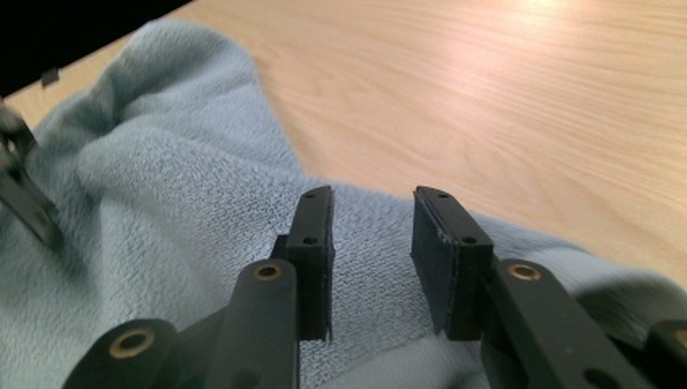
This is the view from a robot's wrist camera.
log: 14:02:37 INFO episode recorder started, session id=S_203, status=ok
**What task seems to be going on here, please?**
Handling or folding a cloth

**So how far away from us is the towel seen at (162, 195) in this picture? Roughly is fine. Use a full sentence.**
The depth of the towel seen at (162, 195) is 18 cm.

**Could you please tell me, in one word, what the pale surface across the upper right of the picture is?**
Table

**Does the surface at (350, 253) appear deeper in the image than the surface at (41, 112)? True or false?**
False

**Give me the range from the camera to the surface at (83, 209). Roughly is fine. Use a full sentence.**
The distance from the camera to the surface at (83, 209) is 21 cm.

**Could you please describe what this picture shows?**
A black two-fingered gripper is held over a crumpled light blue towel on a pale wood-grain tabletop, with part of another dark mechanical device at the left edge.

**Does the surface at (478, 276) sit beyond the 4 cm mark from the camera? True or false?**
True

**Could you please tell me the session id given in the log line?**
The session id is S_203.

